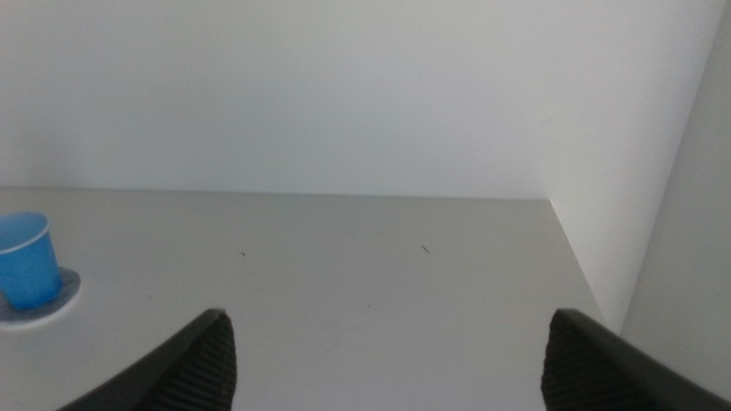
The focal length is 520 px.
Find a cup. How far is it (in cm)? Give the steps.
Pixel: (27, 262)
Edges: (31, 211), (31, 308)
Span in the image = 308 - 211 = 97 px
Physical span ≈ 9.2 cm
Distance = focal length · physical span / span in the image = 520 · 9.2 / 97 = 49.3 cm
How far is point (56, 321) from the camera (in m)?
0.49
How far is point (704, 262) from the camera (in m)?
0.60
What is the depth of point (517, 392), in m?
0.43
